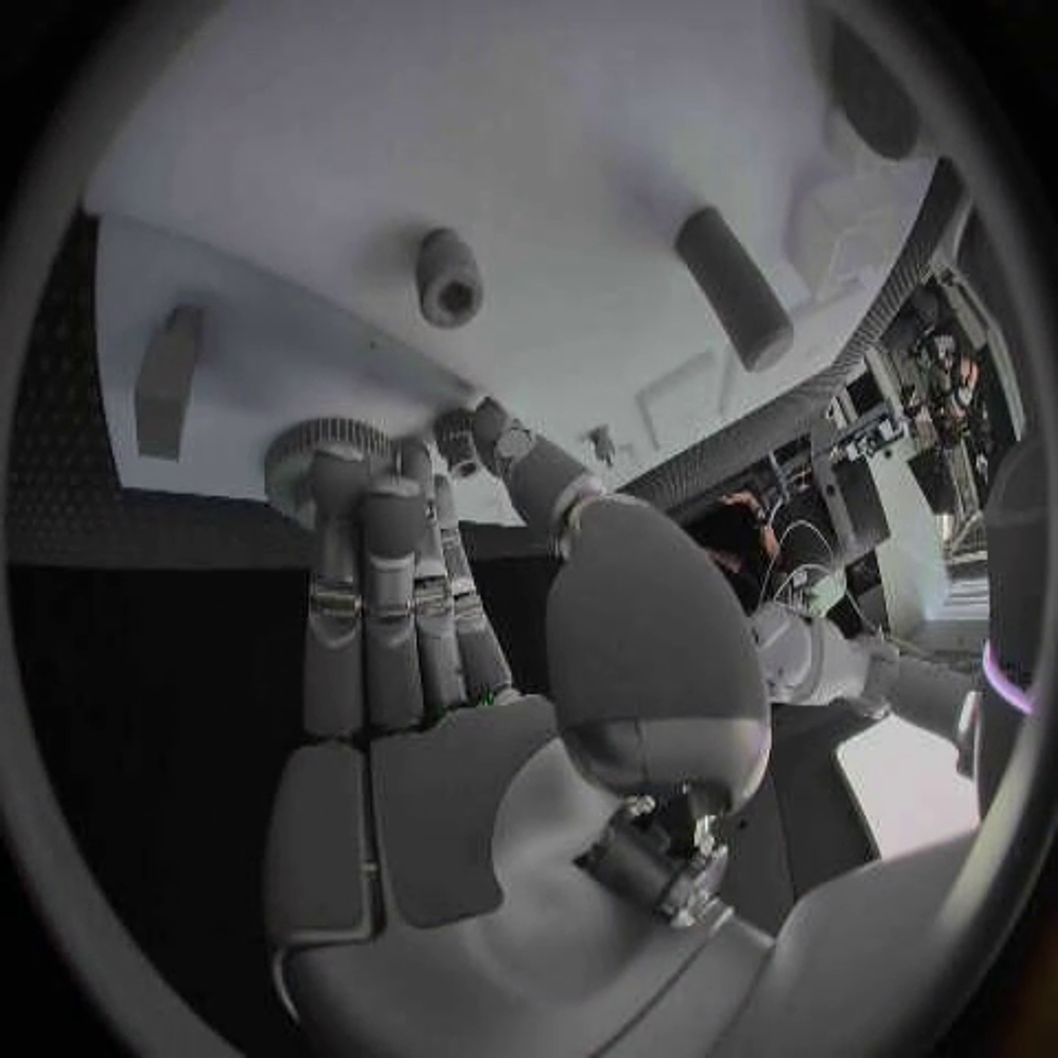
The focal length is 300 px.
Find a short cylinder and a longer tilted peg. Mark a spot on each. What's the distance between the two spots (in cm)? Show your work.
Short cylinder: pixel (450, 274), depth ≈ 4.7 cm
Longer tilted peg: pixel (730, 285), depth ≈ 5.4 cm
Gap across the image ≈ 6.7 cm
Depth gap = 5.4 - 4.7 = 0.7 cm
Distance = √(gap across the image² + depth gap²) = √(6.7² + 0.7²) = 6.7 cm
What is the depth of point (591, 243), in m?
0.063
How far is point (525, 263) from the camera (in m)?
0.064
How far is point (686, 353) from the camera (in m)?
0.133
